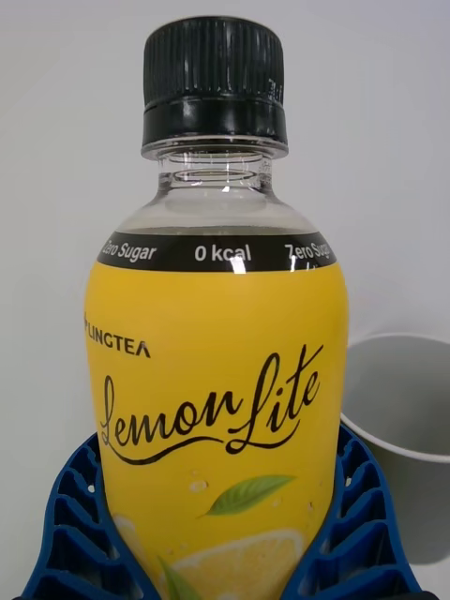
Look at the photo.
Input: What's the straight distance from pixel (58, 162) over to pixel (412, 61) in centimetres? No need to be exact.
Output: Around 39 cm.
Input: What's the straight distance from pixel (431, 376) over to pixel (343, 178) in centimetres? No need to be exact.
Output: Around 26 cm.
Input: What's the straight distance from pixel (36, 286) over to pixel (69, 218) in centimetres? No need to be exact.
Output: Around 6 cm.
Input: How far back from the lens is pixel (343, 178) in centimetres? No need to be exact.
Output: Around 42 cm.
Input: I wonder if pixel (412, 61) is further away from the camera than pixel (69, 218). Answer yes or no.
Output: Yes.
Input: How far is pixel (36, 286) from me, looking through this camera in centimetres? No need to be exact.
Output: Around 31 cm.
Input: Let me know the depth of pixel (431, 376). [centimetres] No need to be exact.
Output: Around 45 cm.
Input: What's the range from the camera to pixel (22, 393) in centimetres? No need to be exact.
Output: Around 34 cm.
